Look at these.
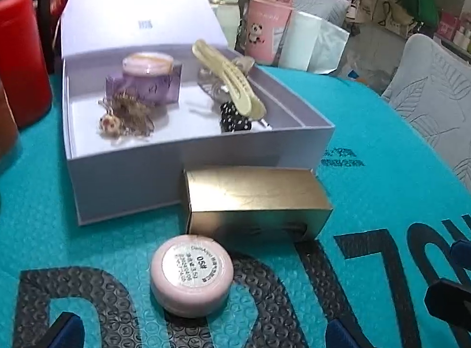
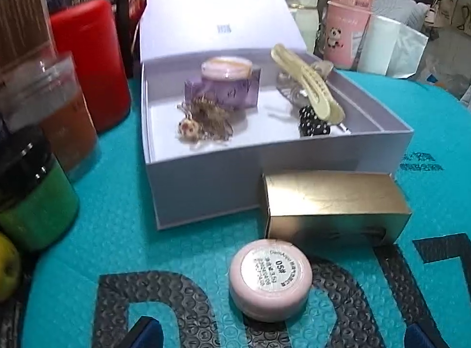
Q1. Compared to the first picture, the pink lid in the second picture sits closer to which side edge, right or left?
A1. Right

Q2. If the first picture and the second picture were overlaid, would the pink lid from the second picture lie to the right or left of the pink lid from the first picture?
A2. Right

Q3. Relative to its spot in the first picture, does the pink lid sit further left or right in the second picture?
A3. Right

